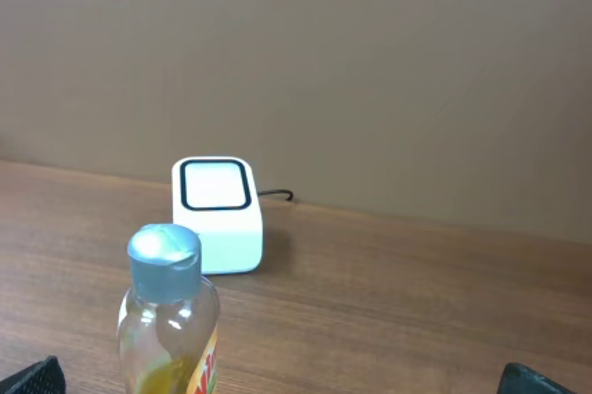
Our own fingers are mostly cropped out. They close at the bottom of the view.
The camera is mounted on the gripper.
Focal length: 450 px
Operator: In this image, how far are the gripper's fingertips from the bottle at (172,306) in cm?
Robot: 11.0 cm
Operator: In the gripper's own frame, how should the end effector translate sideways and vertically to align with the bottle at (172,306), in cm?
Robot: 4.7 cm to the left, 4.4 cm down
